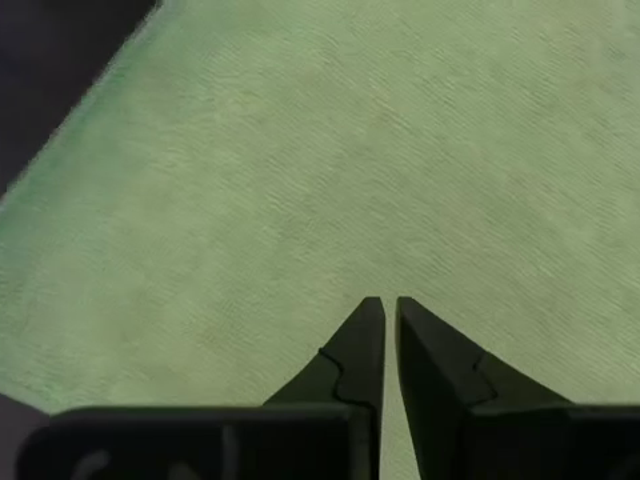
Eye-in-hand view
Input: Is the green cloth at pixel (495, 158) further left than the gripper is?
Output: No.
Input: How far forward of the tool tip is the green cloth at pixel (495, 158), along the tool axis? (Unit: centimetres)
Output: 7.7 cm along the approach axis.
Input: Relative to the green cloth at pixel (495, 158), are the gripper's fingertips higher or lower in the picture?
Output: The gripper's fingertips are lower in the picture.
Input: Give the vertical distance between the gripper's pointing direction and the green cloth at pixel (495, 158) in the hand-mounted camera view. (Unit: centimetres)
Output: Target offset 2.9 cm up.
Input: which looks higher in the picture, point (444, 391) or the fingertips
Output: The fingertips are higher in the picture.
